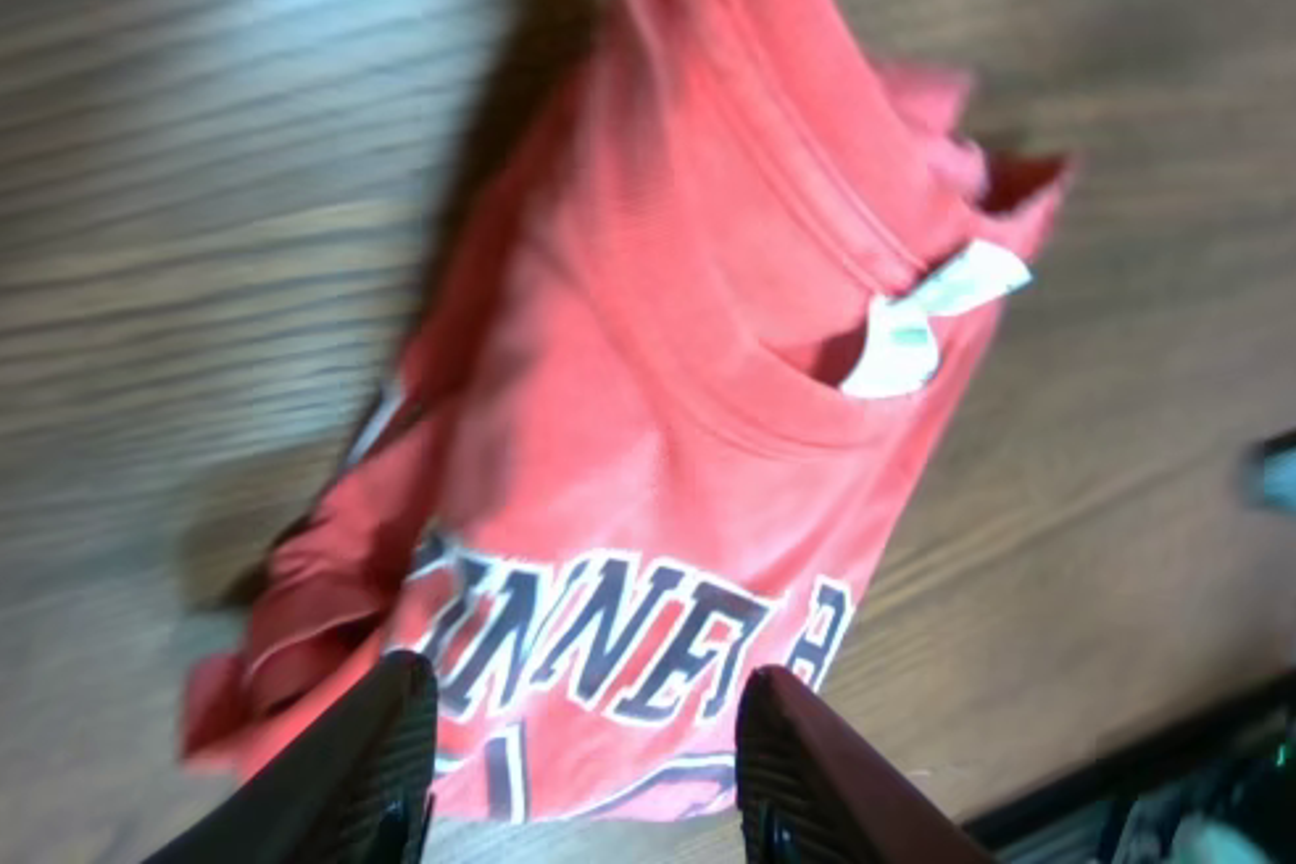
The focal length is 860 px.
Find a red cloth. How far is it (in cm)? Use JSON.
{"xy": [604, 530], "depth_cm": 19.4}
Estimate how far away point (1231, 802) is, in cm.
45.9
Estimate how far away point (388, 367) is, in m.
0.22
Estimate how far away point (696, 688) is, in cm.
22.3
